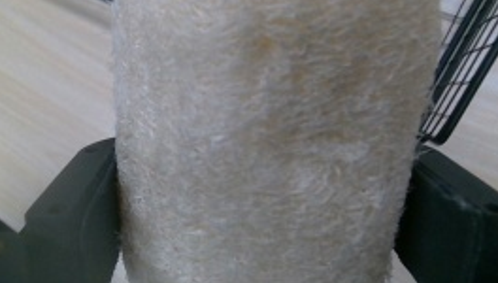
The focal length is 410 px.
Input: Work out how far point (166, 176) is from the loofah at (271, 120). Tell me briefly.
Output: Roughly 2.1 centimeters.
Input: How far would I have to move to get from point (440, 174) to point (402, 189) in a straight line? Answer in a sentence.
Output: It's about 1.3 centimeters.
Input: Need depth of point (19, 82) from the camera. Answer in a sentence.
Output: It's roughly 29.1 centimeters from the lens.
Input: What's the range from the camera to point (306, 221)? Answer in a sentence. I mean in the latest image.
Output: Point (306, 221) sits about 7.1 centimeters away.
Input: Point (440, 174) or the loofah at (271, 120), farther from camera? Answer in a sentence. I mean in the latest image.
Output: That would be point (440, 174).
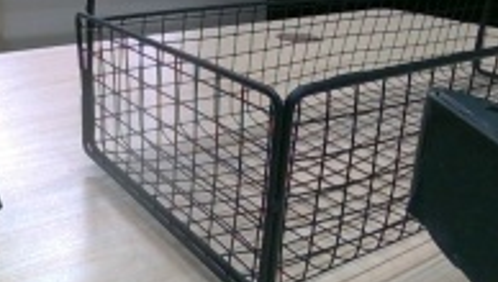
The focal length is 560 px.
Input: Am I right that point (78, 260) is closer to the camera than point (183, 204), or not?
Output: Yes
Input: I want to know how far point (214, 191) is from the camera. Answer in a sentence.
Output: It's roughly 27.2 centimeters from the lens.
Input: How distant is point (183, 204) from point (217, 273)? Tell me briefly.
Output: Somewhere around 5.6 centimeters.
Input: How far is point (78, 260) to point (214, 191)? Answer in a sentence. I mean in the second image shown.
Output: It comes to 7.5 centimeters.
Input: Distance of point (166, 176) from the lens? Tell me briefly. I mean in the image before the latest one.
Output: Approximately 7.1 centimeters.
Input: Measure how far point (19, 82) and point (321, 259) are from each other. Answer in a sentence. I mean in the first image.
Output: I get 29.1 centimeters.
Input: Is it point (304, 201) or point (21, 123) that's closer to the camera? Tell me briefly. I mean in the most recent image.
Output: Point (304, 201), it seems.
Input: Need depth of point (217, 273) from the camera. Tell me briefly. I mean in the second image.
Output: Somewhere near 22.1 centimeters.
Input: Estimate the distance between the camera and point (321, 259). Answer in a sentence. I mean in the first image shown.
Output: It's 7.4 centimeters away.
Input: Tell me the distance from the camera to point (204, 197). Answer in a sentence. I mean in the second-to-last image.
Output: Its depth is about 7.0 centimeters.
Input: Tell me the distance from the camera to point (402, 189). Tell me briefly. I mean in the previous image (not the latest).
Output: Estimated at 7.5 centimeters.
